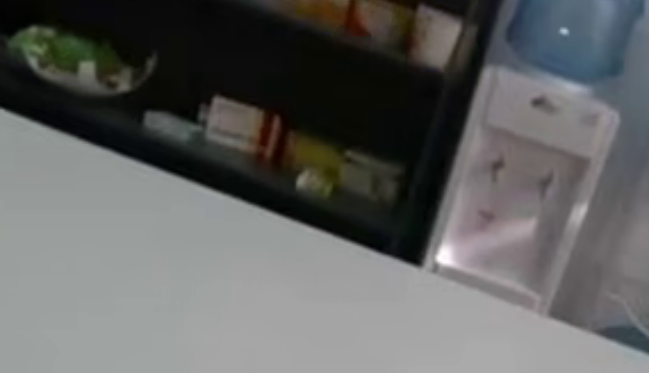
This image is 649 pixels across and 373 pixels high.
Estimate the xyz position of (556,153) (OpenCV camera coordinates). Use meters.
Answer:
(0.475, -0.068, 1.496)

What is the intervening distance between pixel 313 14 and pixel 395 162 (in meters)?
0.408

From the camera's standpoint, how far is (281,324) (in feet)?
1.717

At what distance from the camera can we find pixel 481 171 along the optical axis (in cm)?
155.9

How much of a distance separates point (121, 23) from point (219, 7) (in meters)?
0.289

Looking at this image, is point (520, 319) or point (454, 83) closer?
point (520, 319)

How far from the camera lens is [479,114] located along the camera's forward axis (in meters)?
1.523

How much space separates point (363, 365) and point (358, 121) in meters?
1.504

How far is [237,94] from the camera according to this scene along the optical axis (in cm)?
207.4

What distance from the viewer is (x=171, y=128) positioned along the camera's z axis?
6.425ft

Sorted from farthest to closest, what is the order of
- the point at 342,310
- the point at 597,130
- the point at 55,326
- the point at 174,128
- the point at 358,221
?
the point at 174,128
the point at 358,221
the point at 597,130
the point at 342,310
the point at 55,326

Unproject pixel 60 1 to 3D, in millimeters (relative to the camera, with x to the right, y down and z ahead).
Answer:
(-689, -489, 2197)

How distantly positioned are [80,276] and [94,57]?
1570mm

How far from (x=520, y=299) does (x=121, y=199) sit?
1117mm

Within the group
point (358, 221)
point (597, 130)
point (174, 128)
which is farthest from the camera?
point (174, 128)

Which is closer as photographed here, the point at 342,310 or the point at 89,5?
the point at 342,310

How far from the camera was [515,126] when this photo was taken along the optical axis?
1.496 meters

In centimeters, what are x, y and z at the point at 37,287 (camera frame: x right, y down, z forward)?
(-17.4, 6.4, 49.8)

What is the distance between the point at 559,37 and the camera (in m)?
1.529

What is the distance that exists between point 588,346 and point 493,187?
3.233 ft

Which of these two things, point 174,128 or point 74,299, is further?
point 174,128

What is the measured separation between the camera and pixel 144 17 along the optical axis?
2120 mm

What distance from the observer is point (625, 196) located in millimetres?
1673
